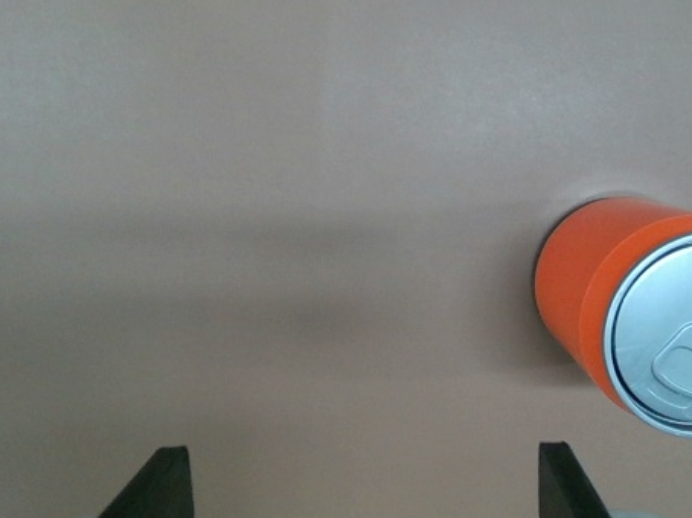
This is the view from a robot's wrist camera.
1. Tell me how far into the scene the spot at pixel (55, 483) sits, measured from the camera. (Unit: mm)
The spot at pixel (55, 483) has a depth from the camera of 731 mm.
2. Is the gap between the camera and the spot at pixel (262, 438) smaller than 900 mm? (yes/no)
Yes
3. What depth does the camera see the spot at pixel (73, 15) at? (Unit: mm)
From where the picture was taken, the spot at pixel (73, 15) is about 627 mm away.
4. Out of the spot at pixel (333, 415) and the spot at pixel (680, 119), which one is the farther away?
Of the spot at pixel (333, 415) and the spot at pixel (680, 119), the one with the larger depth is the spot at pixel (333, 415).
